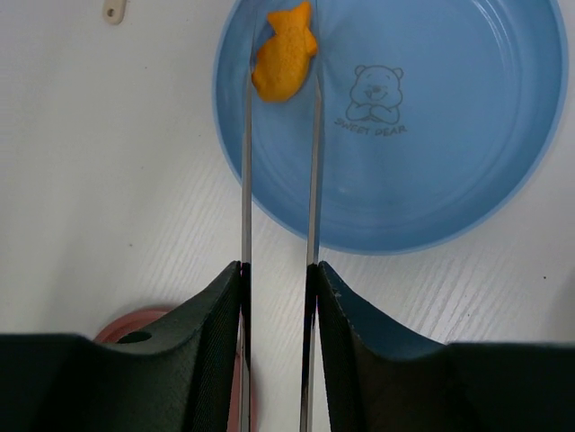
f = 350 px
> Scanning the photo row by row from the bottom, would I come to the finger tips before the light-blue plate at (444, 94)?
Yes.
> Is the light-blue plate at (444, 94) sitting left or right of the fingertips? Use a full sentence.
The lateral correction needed for the light-blue plate at (444, 94) is to the right.
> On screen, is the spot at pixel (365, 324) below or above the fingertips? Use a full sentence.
In the frame, the spot at pixel (365, 324) is below the fingertips.
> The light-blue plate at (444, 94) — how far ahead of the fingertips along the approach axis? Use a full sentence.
In the pointing direction, the distance still to close between the jaws and the light-blue plate at (444, 94) is 120 millimetres.
